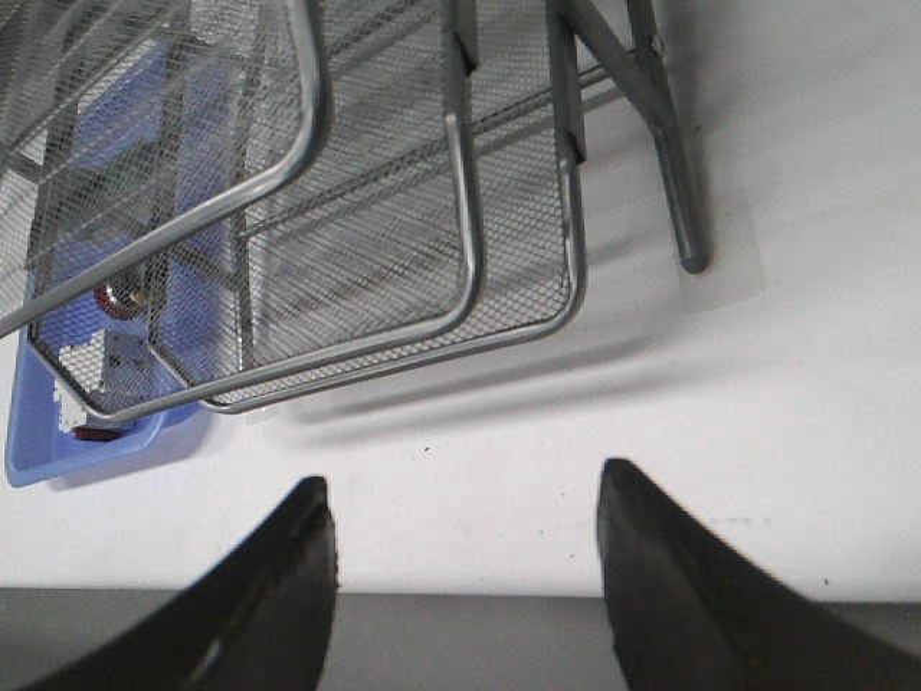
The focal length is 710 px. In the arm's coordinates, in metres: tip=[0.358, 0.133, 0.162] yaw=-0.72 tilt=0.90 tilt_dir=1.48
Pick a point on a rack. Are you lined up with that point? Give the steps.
Rack: pixel (461, 216)
Going straight down, the gripper lands at: (762, 544)
Gap right in the image ≈ -0.034 m
Gap up in the image ≈ 0.086 m
Image right, in the arm's axes = (cos(yaw), sin(yaw)) = (cos(-0.72), sin(-0.72)) = (0.752, -0.659)
Image up, in the arm's axes = (-sin(yaw), cos(yaw)) = (0.659, 0.752)
Move = gap right * image right + gap up * image up = -0.034 * (0.752, -0.659) + 0.086 * (0.659, 0.752) = (0.031, 0.087) m
New position = tip + move = (0.358, 0.133) + (0.031, 0.087) = (0.389, 0.220) m
Length of the move = sqrt(0.031^2 + 0.087^2) = 0.092 m
Lined up (within 0.02 m)? 0.092 >= 0.02, so no
